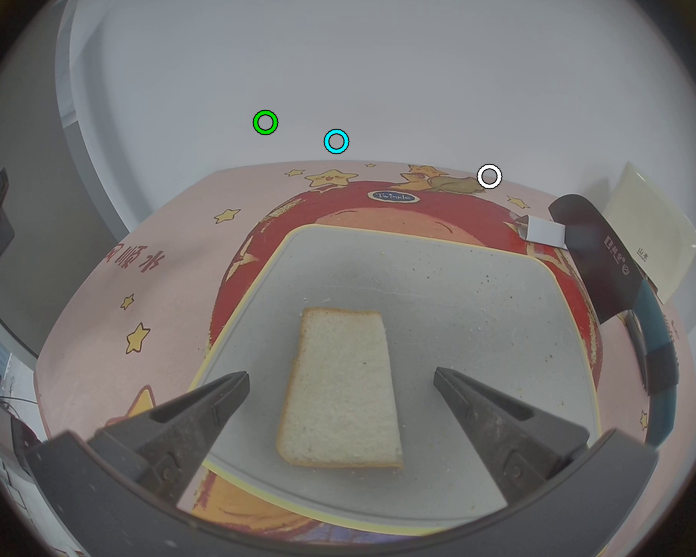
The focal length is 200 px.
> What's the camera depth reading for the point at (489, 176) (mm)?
Around 324mm.
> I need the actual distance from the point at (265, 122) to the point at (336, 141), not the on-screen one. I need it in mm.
Around 163mm.
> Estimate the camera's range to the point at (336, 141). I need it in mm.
Around 345mm.
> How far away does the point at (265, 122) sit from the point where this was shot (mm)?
Around 331mm.
